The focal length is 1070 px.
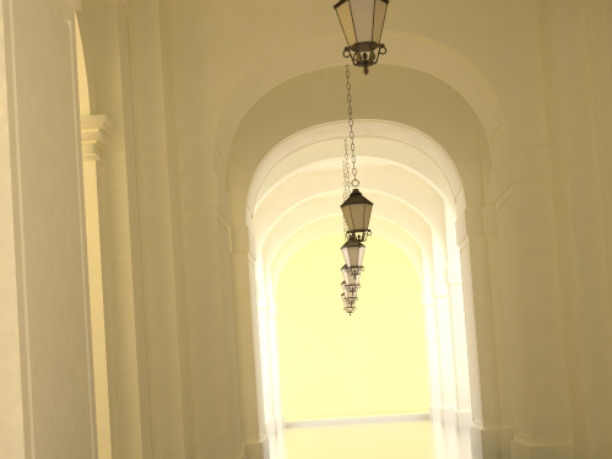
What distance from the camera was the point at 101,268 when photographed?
11.1 meters

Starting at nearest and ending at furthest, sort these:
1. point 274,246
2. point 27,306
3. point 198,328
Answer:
1. point 27,306
2. point 198,328
3. point 274,246

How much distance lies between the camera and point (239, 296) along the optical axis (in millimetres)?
17651

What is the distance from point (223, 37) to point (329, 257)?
87.6ft

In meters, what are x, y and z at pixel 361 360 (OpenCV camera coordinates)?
(2.02, 4.81, 39.41)

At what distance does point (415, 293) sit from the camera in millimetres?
39698

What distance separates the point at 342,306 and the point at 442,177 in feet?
56.2

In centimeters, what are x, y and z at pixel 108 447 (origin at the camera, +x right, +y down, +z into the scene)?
(-203, 224, 1083)

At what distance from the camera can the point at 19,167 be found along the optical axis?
487 centimetres

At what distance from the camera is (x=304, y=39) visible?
44.5ft

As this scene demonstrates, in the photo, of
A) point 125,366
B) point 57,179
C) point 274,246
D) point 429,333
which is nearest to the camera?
point 57,179

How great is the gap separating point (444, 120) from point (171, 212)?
22.8ft

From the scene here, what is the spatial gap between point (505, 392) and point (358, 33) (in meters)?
9.04

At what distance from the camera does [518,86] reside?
13385 mm

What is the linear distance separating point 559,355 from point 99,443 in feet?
18.3

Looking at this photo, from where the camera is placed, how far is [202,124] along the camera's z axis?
13447 mm

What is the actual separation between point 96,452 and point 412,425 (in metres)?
24.8

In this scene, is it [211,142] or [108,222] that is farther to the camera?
[211,142]

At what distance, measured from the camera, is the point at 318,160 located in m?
23.3

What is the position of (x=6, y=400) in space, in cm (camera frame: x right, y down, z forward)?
(-130, 74, 457)

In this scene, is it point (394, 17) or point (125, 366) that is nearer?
point (125, 366)

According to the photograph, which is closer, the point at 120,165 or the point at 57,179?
the point at 57,179

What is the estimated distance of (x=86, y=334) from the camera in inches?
232
